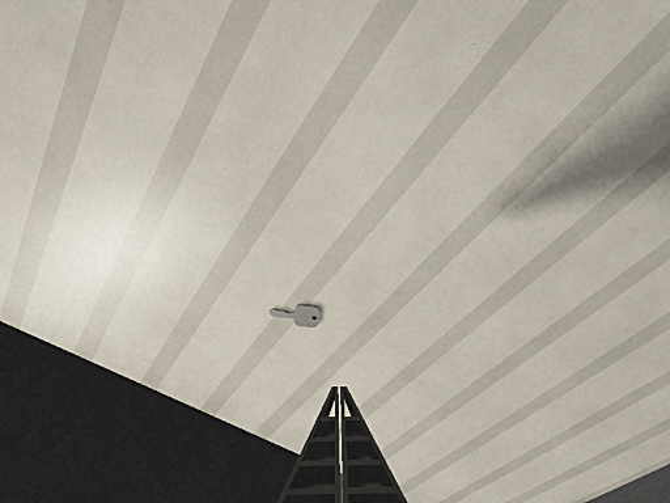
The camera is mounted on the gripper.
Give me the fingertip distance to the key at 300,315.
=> 10.6 cm.
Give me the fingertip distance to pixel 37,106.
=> 22.9 cm.
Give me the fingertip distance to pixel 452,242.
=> 12.7 cm.
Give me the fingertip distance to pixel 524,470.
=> 32.6 cm.
